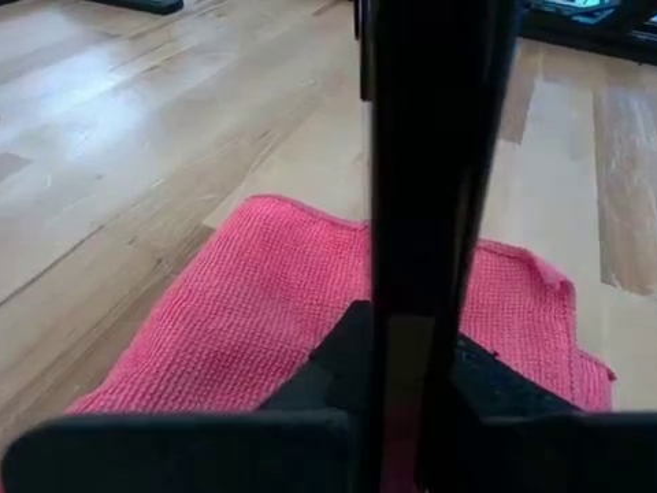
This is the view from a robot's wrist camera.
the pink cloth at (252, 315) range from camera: 6.3 inches
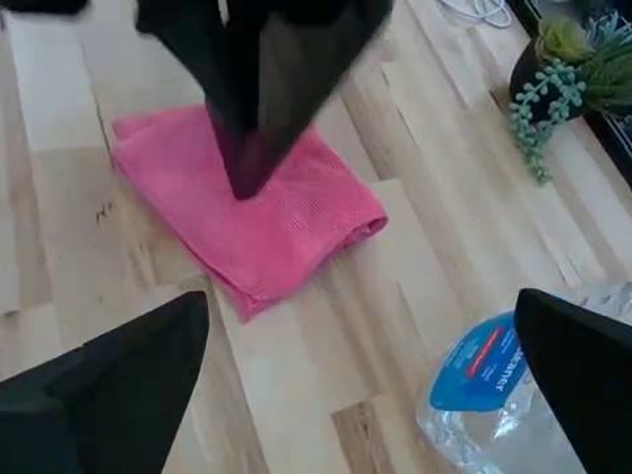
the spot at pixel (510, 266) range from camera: 14.8 inches
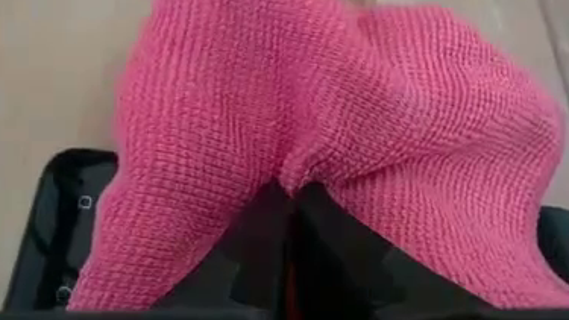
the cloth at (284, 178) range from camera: 4.2 inches
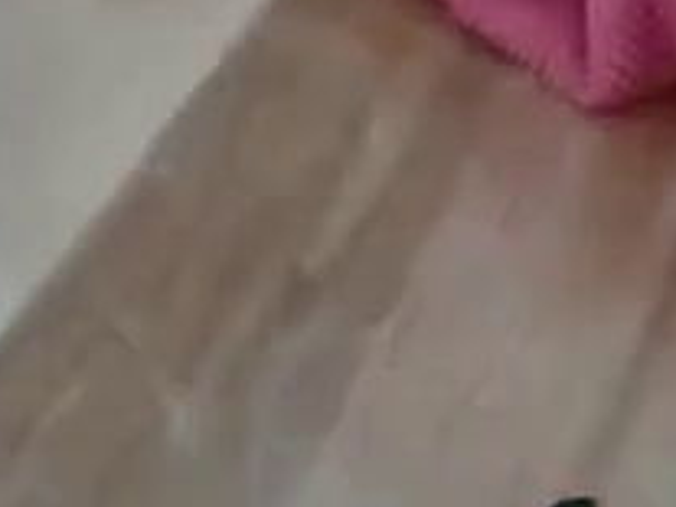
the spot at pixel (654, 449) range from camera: 4.5 inches
